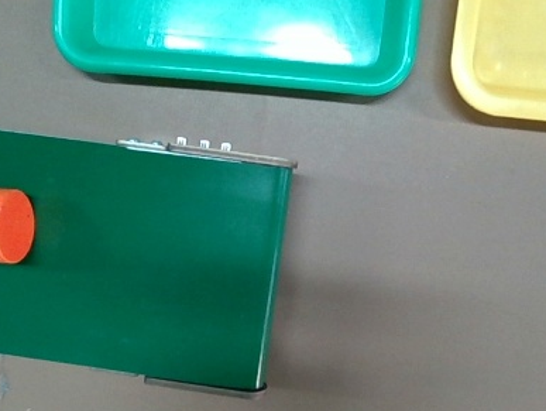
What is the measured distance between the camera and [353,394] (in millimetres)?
423

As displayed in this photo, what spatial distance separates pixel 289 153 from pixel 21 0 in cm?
22.9

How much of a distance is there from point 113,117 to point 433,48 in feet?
0.792

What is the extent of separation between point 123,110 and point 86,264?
12.7 cm

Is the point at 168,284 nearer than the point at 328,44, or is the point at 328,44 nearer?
the point at 168,284

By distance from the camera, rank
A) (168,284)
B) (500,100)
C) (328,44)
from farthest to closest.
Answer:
1. (328,44)
2. (500,100)
3. (168,284)

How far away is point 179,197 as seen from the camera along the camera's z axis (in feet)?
1.141

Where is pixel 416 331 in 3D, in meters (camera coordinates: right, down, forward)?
(0.112, 0.098, 0.417)

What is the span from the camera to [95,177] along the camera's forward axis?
13.74 inches

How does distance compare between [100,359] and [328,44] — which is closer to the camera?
[100,359]

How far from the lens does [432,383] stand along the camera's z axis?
419mm

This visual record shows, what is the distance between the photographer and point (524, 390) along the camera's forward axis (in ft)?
1.364

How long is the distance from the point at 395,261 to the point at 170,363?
7.20 inches

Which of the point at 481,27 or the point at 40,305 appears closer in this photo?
the point at 40,305

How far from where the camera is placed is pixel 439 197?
409mm

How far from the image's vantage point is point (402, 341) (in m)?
0.418

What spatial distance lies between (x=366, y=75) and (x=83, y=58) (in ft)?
0.654

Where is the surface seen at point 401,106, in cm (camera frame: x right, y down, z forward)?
(9.4, -7.2, 40.6)

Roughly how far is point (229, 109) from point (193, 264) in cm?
12.7

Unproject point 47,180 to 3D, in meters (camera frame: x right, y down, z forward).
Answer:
(-0.144, -0.016, 0.351)

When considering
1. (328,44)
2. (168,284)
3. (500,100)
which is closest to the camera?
(168,284)

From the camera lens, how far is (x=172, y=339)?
35.4 centimetres

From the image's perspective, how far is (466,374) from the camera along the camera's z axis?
41.7 cm
